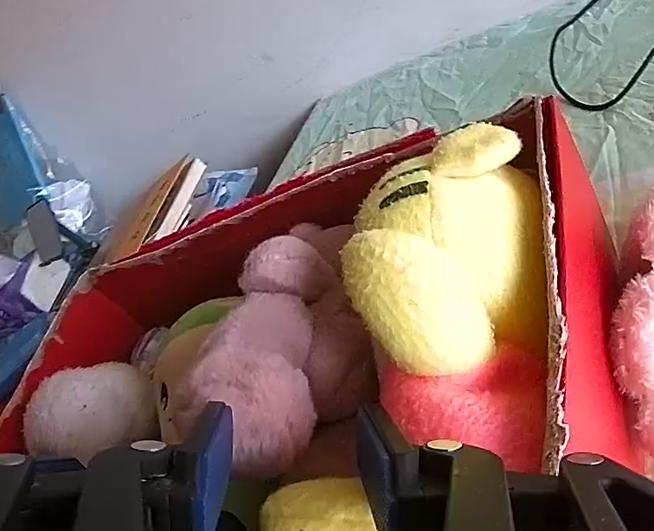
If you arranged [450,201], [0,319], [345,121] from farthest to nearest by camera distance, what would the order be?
[0,319], [345,121], [450,201]

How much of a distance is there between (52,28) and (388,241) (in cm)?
77.6

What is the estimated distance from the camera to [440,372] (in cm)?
16.6

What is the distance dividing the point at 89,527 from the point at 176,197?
0.649 m

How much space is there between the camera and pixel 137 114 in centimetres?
84.7

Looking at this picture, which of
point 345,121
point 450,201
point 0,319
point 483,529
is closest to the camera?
point 483,529

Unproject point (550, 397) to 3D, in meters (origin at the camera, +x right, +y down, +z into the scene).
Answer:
(0.052, 0.031, 0.141)

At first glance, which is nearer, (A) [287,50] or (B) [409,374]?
(B) [409,374]

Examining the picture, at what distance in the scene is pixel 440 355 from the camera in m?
0.165

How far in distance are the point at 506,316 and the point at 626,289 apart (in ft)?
0.194

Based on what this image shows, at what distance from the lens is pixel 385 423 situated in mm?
121

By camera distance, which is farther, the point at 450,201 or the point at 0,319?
the point at 0,319

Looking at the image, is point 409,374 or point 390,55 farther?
point 390,55

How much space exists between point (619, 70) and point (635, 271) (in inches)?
11.69

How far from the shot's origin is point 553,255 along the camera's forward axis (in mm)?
172

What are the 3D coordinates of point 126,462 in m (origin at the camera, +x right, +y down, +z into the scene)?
(-0.029, 0.029, 0.089)

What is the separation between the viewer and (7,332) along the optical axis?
0.861 meters

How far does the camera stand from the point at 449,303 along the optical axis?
0.168 m

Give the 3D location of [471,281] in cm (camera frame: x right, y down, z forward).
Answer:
(4.0, 0.4, 17.6)

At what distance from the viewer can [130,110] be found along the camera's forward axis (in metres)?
0.844

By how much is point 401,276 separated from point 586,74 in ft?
1.256

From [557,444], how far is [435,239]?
7.2 centimetres

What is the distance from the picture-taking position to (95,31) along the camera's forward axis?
0.761 m
